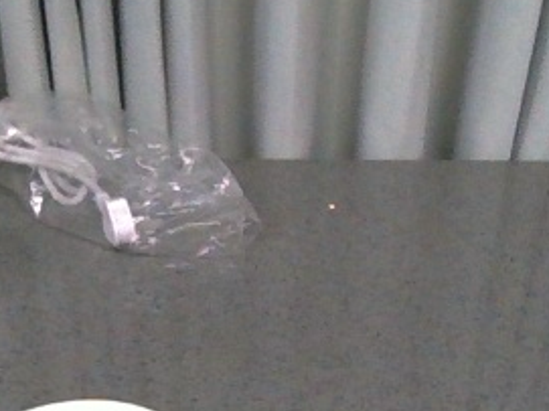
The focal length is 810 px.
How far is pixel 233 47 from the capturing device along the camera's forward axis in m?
0.704

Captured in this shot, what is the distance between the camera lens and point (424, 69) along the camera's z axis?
69.5 centimetres

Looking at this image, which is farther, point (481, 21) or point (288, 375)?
point (481, 21)

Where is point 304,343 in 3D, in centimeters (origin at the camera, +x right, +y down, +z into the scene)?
(1.7, 8.1, 47.1)

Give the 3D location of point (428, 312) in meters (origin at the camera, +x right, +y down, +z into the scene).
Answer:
(0.095, 0.067, 0.503)

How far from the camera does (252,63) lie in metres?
0.721

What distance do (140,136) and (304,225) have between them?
144mm

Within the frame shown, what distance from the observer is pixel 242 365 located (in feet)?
1.476

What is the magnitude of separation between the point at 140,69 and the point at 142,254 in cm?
18.9

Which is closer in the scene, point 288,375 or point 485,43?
point 288,375

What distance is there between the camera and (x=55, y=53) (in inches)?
25.73

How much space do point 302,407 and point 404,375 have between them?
64 mm

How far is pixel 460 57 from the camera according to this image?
72.5 centimetres

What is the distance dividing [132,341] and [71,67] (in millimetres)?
285

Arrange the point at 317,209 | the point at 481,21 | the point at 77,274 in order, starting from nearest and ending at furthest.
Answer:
the point at 77,274
the point at 317,209
the point at 481,21

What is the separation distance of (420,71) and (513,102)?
0.093 meters

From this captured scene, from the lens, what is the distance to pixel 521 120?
73.7 centimetres

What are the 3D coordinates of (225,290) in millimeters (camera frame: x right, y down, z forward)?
(-32, 55, 517)

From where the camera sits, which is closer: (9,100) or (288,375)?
(288,375)

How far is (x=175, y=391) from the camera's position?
42.9 centimetres

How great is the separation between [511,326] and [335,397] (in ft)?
0.427

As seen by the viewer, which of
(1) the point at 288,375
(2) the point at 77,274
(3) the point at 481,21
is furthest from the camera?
(3) the point at 481,21

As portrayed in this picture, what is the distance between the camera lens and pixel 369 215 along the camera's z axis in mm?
613
